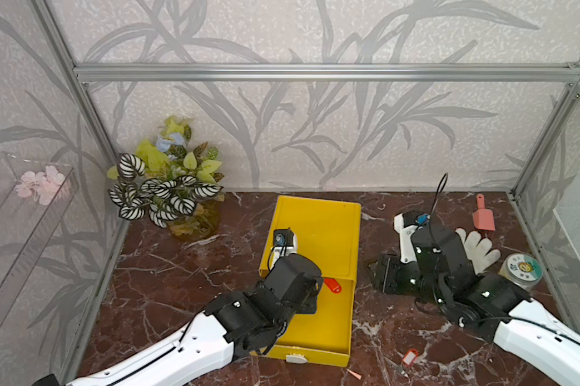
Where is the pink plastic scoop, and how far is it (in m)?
(484, 220), 1.132 m
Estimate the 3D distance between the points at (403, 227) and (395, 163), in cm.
54.4
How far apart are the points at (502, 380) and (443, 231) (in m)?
0.48
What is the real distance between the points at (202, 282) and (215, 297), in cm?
50.0
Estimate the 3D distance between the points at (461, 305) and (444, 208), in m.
0.69
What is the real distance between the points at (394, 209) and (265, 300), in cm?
70.5
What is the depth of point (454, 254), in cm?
56.8
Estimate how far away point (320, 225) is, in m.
0.86
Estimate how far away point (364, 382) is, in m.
0.88
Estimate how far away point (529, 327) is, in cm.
50.0
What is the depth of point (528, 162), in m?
1.18
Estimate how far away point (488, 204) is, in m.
1.20
